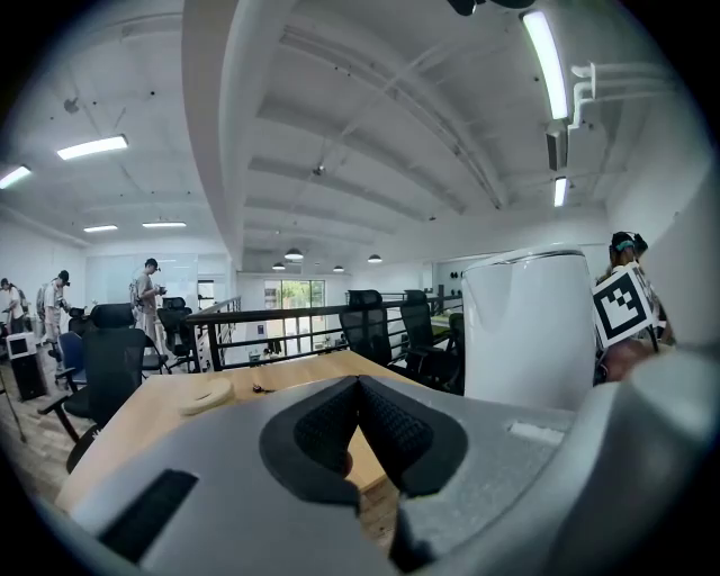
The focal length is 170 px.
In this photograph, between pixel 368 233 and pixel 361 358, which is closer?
pixel 361 358

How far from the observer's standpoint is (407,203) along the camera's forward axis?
181.38 inches

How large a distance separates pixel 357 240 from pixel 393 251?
142.4 centimetres

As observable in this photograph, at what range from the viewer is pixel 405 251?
5941 mm

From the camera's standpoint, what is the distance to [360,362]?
3.171ft

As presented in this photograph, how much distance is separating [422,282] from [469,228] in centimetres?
230.1

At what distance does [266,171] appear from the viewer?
274.3cm

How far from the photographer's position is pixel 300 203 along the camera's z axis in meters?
4.284

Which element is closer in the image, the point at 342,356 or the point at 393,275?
the point at 342,356

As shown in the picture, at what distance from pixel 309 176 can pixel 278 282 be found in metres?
3.799

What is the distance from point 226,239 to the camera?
2.614m

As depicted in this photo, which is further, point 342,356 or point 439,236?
point 439,236

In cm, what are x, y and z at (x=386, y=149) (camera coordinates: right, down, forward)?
(48.3, -246.1, 251.7)

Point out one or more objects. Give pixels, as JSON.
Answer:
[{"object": "kettle", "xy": [529, 327]}]

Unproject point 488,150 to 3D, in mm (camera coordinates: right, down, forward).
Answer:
(2171, -2296, 1955)

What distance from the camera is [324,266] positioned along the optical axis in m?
6.179

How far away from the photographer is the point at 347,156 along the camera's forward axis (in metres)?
2.517

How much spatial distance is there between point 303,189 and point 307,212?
1.075m
